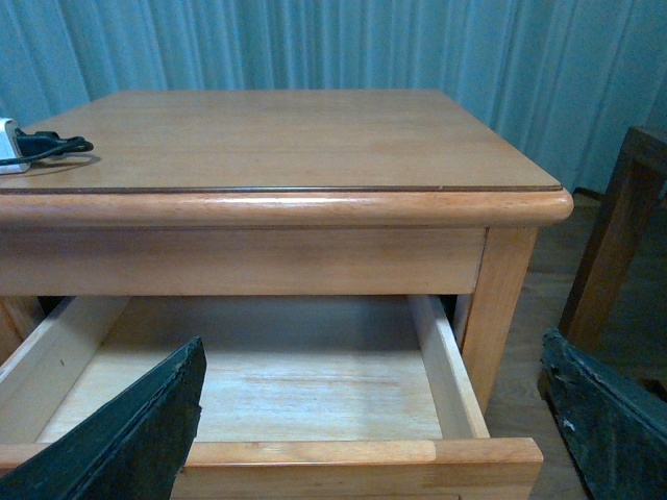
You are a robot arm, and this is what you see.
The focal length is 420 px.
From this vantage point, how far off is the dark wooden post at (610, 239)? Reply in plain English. Relative to the camera, the dark wooden post at (610, 239) sits at a depth of 51.8 cm.
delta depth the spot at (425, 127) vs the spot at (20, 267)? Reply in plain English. The range offset of the spot at (425, 127) beyond the spot at (20, 267) is 11.9 cm.
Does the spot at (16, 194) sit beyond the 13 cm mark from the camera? yes
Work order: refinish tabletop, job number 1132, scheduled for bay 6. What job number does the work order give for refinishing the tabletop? Job number 1132
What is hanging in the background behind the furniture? A blue-grey curtain hangs behind it.
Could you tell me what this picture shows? A brown wooden table with an empty, pale-lined drawer pulled open beneath it, with dark gripper fingers at the lower edges and a blue-grey curtain behind.
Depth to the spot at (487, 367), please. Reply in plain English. Relative to the camera, the spot at (487, 367) sits at a depth of 36.4 cm.
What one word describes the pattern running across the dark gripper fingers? Ridged
